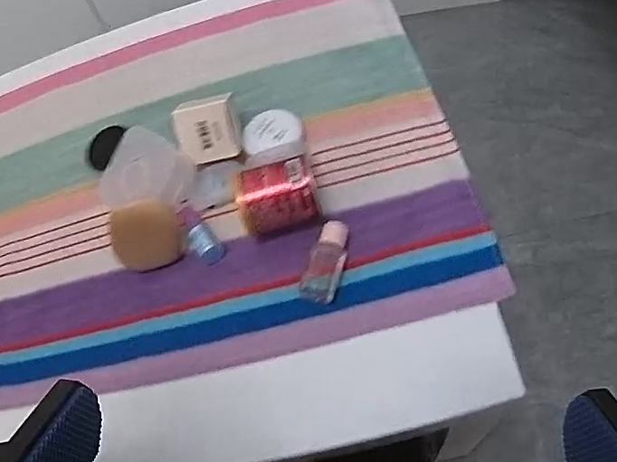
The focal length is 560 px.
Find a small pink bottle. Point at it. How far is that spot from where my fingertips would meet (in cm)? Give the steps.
Where the fingertips would meet: pixel (332, 384), depth ≈ 12.9 cm
Small pink bottle: pixel (327, 257), depth ≈ 43.5 cm
Ahead = object depth − fingertip depth = 43.5 − 12.9 = 30.6 cm
Right of the fingertips ≈ -0.1 cm
Down from the fingertips ≈ -1.6 cm
Straight-line distance = √(ahead² + right² + down²) = √(30.6² + (-0.1)² + (-1.6)²) = 30.6 cm
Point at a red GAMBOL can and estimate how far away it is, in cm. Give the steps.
Pixel: (272, 195)
Edges: (236, 207), (315, 186)
Apparent size = √((315 − 236)² + (207 − 186)²) = 82 px
Actual size ≈ 6.3 cm
Depth = focal length × actual size / apparent size = 560 × 6.3 / 82 = 43.0 cm
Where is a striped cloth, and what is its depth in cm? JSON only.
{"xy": [21, 297], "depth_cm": 47.9}
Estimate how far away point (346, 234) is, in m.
0.443
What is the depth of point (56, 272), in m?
0.486
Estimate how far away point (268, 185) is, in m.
0.431
